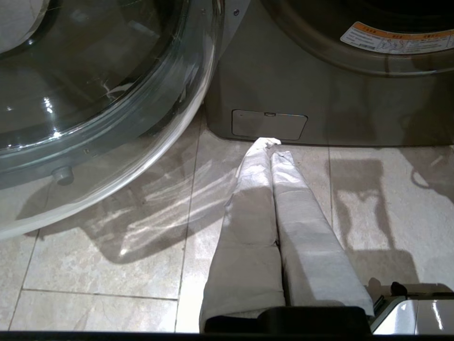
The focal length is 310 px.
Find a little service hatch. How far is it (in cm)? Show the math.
Location: (269, 125)
Edges: (231, 122), (303, 129)
Size in the image = sqrt((303 - 231)^2 + (129 - 122)^2) = 72 px
Real size: about 16.2 cm
Distance from the camera = focal length * real size / size in the image = 310 * 16.2 / 72 = 69.8 cm
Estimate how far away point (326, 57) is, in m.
0.485
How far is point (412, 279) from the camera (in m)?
0.657
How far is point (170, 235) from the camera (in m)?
0.686
